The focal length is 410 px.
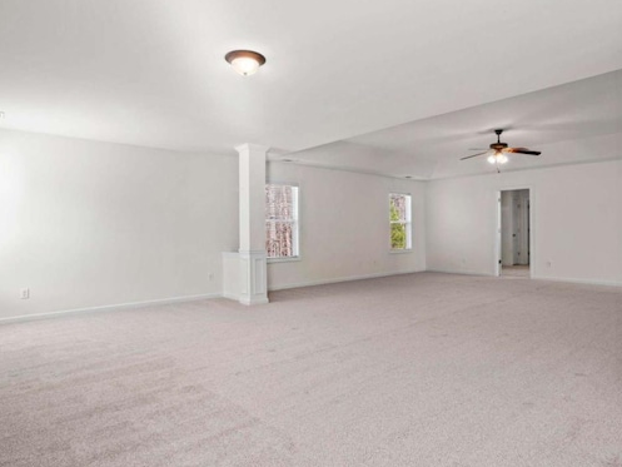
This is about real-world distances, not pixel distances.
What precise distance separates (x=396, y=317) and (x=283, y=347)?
1735 millimetres

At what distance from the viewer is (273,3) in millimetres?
2365

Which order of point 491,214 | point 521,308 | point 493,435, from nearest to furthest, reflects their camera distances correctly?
point 493,435, point 521,308, point 491,214

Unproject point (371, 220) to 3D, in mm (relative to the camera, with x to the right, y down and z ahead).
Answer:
(1400, -287, 9296)

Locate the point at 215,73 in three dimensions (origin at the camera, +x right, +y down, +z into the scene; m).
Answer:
(-0.78, -1.32, 3.41)

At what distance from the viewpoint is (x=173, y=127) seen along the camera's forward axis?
5115mm

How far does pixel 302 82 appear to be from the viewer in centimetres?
360

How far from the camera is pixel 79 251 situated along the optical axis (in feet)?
18.7

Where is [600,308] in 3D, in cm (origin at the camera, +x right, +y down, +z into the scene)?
(385, 100, 515)

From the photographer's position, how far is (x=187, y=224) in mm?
6641

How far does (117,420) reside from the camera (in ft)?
8.18

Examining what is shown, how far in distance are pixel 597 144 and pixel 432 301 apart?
162 inches

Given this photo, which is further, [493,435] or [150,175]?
[150,175]

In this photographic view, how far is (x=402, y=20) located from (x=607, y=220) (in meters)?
6.98

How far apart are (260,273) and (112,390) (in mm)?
3456

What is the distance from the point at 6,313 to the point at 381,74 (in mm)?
5228

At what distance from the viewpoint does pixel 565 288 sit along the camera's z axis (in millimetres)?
6931

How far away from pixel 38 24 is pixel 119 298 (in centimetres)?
417

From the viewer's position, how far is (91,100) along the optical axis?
13.5ft

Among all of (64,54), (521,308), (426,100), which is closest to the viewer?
(64,54)

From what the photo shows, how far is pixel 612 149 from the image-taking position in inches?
266

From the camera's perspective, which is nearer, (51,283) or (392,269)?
(51,283)

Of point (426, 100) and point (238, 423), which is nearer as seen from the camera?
point (238, 423)
